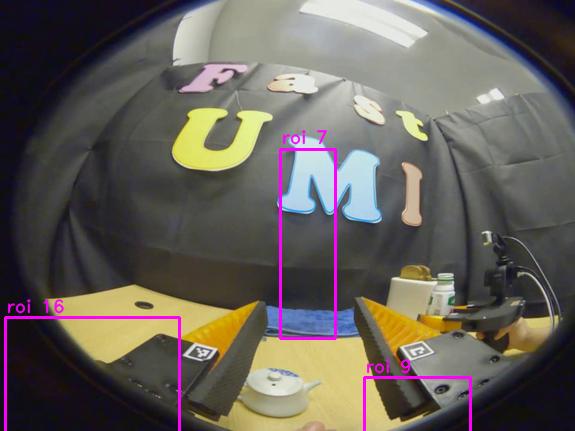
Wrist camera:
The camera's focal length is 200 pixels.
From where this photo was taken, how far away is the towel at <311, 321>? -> 44.8 centimetres
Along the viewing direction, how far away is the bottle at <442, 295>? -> 26.3 centimetres
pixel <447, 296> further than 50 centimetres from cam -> no
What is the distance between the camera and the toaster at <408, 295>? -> 47.0 centimetres
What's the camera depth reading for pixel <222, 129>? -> 62.5 centimetres
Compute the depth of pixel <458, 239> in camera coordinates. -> 71.9 centimetres
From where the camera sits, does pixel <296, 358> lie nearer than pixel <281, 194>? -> yes
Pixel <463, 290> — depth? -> 65.7 centimetres
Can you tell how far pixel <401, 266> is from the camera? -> 63.1 centimetres
